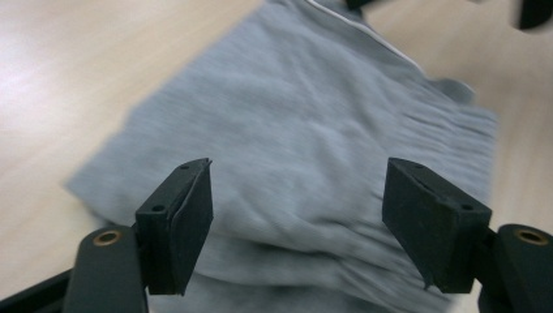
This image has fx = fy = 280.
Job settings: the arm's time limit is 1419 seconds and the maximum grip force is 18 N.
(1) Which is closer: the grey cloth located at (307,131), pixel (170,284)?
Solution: Pixel (170,284)
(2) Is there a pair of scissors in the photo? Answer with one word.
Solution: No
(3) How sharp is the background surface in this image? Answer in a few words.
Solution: Blurry and out of focus
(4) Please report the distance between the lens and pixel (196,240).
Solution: 0.079 metres
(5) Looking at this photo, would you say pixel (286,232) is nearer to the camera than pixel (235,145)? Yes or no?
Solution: Yes
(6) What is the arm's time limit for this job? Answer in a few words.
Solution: 1419 seconds
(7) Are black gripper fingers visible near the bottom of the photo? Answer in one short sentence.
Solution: Yes, black gripper fingers are visible there.
